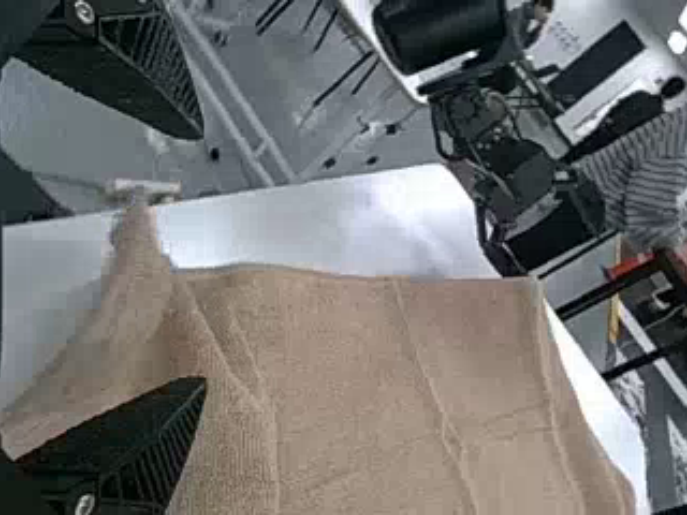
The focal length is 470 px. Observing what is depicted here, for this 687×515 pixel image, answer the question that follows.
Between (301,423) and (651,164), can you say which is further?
(651,164)

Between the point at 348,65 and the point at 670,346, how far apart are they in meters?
2.642

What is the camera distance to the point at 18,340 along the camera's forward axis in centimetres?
24.6

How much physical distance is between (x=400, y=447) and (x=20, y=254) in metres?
0.282

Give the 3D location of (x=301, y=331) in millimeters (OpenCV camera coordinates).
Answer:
(-31, 57, 363)

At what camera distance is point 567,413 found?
549mm

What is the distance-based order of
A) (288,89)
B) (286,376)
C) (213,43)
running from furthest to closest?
(288,89) > (213,43) > (286,376)

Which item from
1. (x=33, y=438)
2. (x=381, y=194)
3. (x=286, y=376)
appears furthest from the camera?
(x=381, y=194)

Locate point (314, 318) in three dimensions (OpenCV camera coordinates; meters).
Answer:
(-0.022, 0.049, 0.379)

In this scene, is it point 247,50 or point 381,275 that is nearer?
point 381,275

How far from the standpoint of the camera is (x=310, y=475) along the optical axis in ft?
0.987

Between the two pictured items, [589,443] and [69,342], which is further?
[589,443]

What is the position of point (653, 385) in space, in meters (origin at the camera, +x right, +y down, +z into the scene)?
(2.916, 1.205, 4.083)

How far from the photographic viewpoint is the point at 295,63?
8.837 ft

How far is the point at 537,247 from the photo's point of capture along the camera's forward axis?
2.125 metres

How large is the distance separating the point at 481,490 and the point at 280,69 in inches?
97.96

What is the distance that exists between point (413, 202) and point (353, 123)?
0.808m

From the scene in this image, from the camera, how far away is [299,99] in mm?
2489

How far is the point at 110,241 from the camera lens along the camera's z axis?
0.947 ft

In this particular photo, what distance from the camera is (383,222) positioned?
567 millimetres

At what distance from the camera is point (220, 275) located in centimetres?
34.0

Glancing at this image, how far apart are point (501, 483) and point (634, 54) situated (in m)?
6.531

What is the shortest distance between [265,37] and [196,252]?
2594 millimetres
